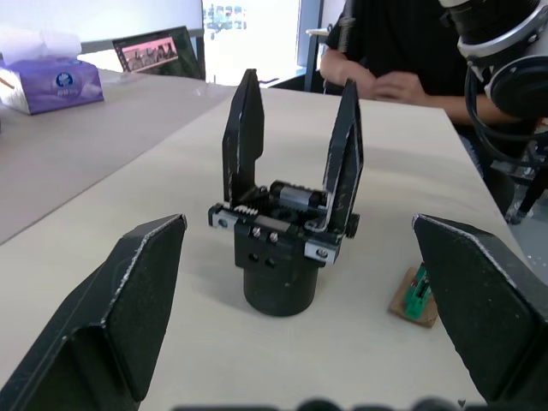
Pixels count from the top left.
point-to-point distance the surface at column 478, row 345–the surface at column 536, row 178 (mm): 1148
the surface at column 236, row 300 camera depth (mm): 221
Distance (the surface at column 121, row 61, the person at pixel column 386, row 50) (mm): 676
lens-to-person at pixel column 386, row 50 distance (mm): 862
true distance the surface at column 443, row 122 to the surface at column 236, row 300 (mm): 517
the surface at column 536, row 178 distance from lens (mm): 962
